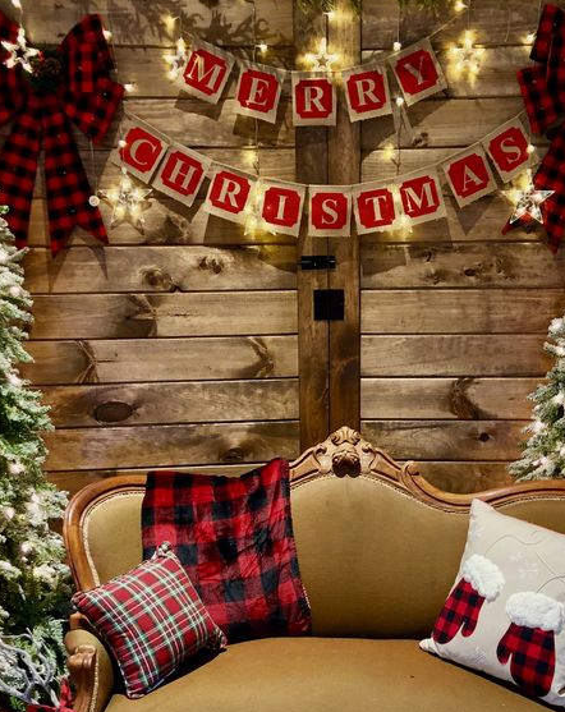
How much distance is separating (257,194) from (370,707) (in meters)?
1.91

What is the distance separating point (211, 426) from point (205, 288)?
56cm

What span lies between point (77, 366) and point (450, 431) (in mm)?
1532

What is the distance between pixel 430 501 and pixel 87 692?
1184 millimetres

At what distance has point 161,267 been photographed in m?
3.17

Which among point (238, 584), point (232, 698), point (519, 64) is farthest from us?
point (519, 64)

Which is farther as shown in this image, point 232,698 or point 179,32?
point 179,32

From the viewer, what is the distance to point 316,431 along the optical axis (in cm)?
320

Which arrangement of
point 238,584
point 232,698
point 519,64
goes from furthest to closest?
1. point 519,64
2. point 238,584
3. point 232,698

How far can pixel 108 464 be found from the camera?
3.23 m

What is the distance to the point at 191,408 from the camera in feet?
10.5

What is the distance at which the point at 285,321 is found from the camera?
3175 mm

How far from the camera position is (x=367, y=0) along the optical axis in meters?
3.05

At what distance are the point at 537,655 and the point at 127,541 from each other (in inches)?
50.7

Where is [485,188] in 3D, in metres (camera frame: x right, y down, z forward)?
(0.78, -0.64, 3.04)

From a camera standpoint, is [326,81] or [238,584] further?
[326,81]

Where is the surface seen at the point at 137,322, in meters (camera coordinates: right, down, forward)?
(-0.58, -0.13, 3.19)

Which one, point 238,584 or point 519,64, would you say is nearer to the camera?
point 238,584

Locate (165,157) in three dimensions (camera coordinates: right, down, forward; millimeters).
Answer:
(-443, -750, 3095)

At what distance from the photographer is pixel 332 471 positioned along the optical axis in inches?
102

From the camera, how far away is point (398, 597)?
8.02ft

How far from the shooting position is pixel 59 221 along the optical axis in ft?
10.2

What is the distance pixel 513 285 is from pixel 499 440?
2.05 ft
